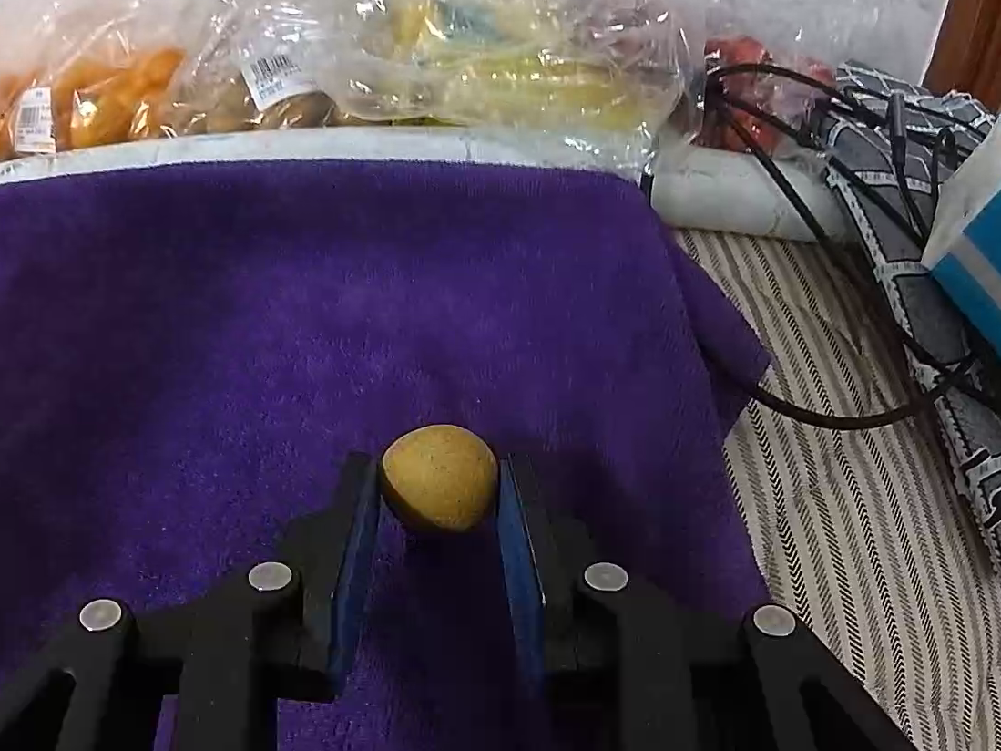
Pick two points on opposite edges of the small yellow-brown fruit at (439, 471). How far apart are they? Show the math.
Actual span ≈ 2.2 cm
Edges: (439, 425), (439, 530)
Span in pixels = 530 - 425 = 105 px
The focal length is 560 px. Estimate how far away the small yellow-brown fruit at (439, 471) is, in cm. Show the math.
Distance from the camera = focal length * actual span / span in pixels = 560 * 2.2 / 105 = 11.7 cm
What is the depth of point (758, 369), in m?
0.15
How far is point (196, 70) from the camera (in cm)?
23.2
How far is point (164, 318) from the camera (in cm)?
17.5
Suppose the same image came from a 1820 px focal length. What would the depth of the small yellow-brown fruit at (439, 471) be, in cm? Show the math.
Distance from the camera = focal length * actual span / span in pixels = 1820 * 2.2 / 105 = 38.1 cm
